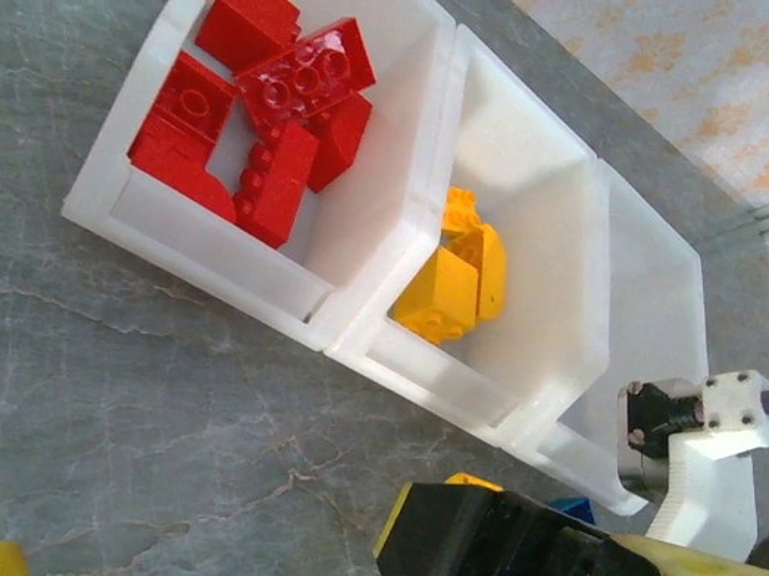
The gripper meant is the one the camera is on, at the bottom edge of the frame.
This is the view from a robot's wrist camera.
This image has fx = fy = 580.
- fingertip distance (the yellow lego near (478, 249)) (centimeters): 28.2
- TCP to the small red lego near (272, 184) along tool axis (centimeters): 19.4
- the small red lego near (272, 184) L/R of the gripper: left
